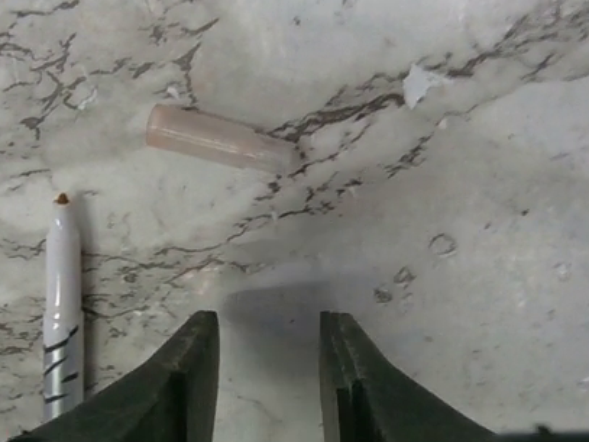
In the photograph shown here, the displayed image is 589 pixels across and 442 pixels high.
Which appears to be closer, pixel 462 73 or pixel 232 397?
pixel 462 73

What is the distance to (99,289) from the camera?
0.534 ft

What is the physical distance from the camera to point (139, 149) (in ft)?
0.499

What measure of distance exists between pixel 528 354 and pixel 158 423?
10.2 cm

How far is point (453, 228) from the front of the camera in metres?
0.147

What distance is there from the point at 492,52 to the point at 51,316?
0.122 meters

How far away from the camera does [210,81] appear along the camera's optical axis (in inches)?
5.74

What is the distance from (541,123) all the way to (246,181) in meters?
0.068

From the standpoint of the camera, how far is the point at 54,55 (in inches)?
5.88

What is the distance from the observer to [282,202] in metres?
0.150

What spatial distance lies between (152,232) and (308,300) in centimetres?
4.2

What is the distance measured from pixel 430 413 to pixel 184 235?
8.8cm

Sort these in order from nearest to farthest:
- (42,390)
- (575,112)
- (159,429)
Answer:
1. (159,429)
2. (575,112)
3. (42,390)

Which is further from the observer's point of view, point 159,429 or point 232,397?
point 232,397

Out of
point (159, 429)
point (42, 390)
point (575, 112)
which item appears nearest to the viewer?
point (159, 429)

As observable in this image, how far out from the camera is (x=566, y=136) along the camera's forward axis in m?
0.138

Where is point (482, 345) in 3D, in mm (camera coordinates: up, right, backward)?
(-31, 46, -152)

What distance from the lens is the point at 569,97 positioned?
13.6 cm

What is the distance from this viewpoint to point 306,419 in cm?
16.4

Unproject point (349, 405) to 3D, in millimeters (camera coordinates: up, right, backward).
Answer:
(-27, 8, -92)

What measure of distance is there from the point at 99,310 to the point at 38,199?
32 millimetres

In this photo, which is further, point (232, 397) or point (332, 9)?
point (232, 397)

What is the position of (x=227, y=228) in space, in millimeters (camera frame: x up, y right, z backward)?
(-2, -16, -154)
